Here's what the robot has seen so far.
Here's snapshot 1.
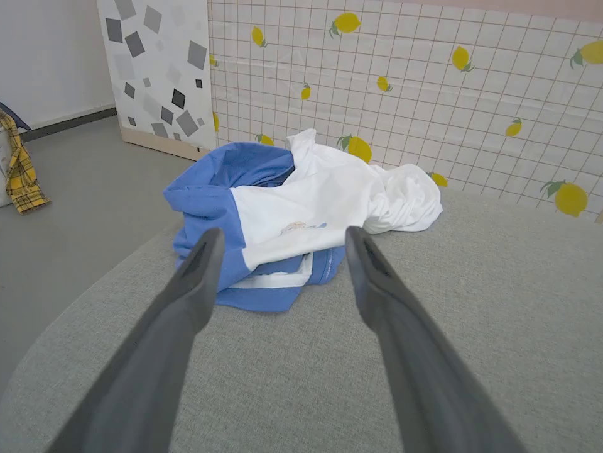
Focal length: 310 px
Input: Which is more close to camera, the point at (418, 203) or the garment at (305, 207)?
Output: garment at (305, 207)
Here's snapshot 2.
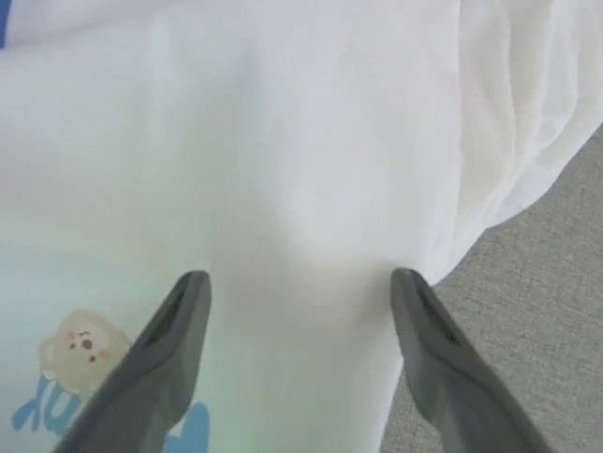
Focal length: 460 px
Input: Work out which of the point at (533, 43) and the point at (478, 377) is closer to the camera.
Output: point at (478, 377)
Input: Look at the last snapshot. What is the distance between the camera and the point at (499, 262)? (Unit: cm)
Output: 16.0
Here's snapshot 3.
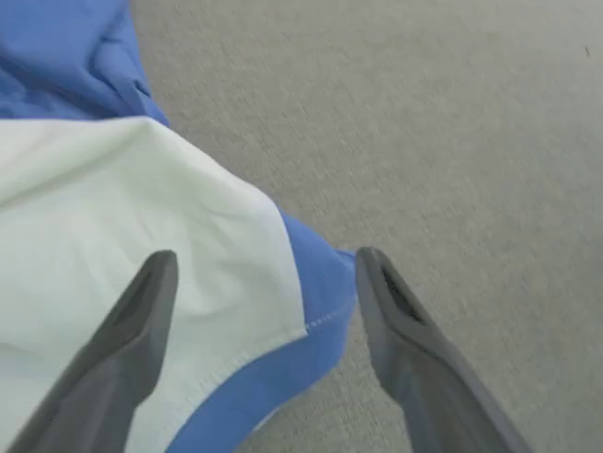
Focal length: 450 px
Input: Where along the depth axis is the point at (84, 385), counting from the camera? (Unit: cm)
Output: 6.9
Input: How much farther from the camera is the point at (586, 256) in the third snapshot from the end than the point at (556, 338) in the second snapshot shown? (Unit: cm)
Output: 20.1
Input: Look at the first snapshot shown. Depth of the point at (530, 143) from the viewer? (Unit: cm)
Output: 82.7
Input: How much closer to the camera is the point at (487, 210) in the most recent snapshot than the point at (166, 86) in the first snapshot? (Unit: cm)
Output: 84.7
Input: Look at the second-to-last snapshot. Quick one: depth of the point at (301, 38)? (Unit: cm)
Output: 13.5
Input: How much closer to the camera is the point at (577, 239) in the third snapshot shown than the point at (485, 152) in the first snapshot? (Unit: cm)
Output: 57.3
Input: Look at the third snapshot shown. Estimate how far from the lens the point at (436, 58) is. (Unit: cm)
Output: 34.8
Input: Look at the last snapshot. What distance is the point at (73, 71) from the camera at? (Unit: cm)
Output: 18.5
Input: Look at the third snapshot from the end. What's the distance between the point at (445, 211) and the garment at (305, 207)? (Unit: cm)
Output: 20.6
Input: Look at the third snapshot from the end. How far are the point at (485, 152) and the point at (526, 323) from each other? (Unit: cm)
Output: 73.2
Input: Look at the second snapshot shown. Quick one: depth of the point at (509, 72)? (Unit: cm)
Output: 16.2
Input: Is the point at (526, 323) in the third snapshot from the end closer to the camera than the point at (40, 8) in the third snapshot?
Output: No
